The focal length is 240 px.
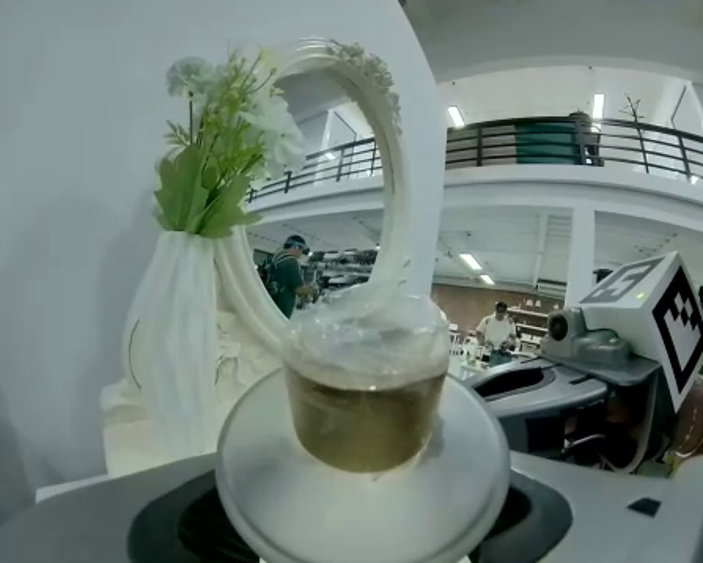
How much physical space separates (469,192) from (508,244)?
1746 millimetres

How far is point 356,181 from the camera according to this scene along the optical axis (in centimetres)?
369.8

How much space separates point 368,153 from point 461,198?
77.71 inches

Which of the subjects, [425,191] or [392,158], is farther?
[425,191]

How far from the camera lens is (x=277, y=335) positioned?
0.353 metres

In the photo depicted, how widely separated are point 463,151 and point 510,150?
65.0 centimetres

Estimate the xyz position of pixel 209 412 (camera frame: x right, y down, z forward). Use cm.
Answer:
(-14.2, 12.3, 19.0)

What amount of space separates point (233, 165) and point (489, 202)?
10.452ft

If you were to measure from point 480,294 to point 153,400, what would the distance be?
6.091 meters

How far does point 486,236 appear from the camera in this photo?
387.2 cm

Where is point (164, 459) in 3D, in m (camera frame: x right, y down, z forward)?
(-0.184, 0.161, 0.151)

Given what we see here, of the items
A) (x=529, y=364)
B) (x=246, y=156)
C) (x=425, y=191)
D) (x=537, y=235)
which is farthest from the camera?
(x=537, y=235)

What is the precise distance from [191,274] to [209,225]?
47 mm

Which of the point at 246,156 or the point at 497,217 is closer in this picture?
the point at 246,156

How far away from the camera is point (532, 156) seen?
2.488 meters

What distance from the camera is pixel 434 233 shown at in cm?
102.0

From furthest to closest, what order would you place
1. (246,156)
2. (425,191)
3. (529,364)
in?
(425,191), (246,156), (529,364)

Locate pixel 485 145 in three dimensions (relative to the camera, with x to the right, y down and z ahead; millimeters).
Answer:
(1797, -1949, 2924)

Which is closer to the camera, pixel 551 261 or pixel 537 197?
pixel 537 197

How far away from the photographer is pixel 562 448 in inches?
2.90

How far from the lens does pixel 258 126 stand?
0.149m

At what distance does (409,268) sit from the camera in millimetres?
748

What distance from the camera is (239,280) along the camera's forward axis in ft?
0.985
